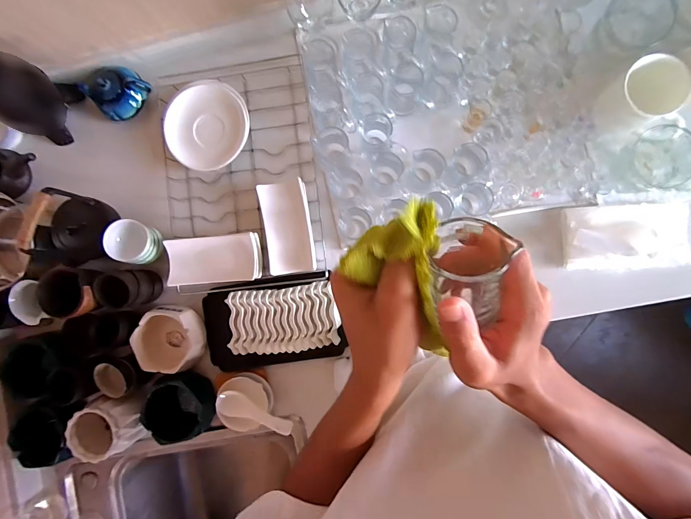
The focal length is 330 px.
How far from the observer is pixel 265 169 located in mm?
586

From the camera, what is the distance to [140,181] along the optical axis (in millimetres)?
660

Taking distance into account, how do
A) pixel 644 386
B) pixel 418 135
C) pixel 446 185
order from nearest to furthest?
pixel 446 185
pixel 418 135
pixel 644 386

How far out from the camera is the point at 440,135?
56.7 centimetres

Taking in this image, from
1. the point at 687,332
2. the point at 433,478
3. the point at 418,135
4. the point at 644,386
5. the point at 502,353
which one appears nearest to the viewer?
the point at 502,353

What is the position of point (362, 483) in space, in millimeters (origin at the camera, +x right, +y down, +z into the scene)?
(13, 171, 249)

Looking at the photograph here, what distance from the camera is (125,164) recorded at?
2.147 ft

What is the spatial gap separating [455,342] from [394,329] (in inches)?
1.50

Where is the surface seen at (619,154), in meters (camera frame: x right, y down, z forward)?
(0.425, -0.163, 0.504)

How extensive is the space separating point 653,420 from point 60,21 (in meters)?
2.46

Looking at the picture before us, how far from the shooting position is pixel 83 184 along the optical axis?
0.64 meters

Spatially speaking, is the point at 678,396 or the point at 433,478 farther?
the point at 678,396

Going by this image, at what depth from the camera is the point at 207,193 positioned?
1.990 ft

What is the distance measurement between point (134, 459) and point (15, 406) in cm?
23.0

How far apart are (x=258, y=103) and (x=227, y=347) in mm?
432

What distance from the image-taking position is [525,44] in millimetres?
520

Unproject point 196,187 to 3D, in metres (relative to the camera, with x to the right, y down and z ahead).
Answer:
(-0.275, -0.132, 0.600)

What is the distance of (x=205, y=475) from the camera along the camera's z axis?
80.7 cm

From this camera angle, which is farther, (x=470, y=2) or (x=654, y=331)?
(x=654, y=331)

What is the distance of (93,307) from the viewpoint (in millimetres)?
527

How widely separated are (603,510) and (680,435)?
77.65 inches

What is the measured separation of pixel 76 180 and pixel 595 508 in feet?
2.85
